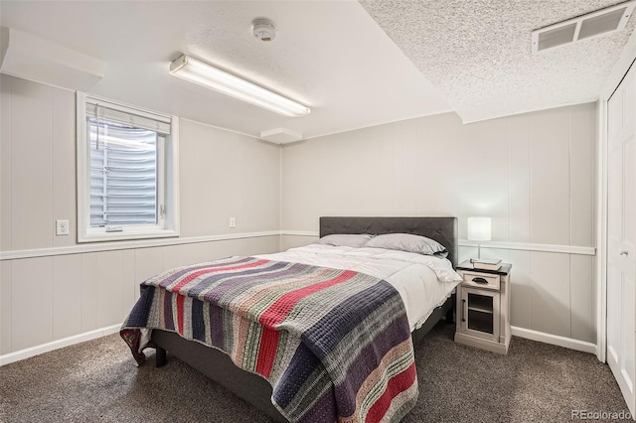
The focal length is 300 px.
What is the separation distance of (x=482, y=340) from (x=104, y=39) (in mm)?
3539

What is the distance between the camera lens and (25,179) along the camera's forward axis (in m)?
2.39

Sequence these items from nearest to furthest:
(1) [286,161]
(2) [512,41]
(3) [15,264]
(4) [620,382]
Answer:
(2) [512,41] → (4) [620,382] → (3) [15,264] → (1) [286,161]

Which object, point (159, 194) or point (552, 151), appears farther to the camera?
point (159, 194)

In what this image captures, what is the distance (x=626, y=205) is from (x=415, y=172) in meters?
1.80

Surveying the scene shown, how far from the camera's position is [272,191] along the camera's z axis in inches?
179

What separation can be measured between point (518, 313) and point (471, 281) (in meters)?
0.68

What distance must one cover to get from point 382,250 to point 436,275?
0.67m

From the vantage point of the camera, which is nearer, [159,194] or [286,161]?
[159,194]

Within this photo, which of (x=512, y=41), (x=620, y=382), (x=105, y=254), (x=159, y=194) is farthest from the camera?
(x=159, y=194)

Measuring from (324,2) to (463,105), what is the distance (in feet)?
5.32

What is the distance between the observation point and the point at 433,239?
3.14 m

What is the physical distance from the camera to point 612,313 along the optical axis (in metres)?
2.14

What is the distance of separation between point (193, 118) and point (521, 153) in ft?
11.3

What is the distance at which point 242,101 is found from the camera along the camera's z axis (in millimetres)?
2906

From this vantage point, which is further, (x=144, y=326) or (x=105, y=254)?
(x=105, y=254)

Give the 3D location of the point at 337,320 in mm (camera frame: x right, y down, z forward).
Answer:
(90, 506, 1388)

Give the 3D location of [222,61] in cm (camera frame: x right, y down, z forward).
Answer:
(-68, -106, 211)

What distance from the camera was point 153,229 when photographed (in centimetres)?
332

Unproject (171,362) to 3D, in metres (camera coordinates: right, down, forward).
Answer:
(-1.12, 1.16, 2.29)

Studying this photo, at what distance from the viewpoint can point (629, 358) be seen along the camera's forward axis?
174 centimetres

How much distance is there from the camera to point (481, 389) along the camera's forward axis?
1.96 meters

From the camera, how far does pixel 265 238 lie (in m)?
4.43
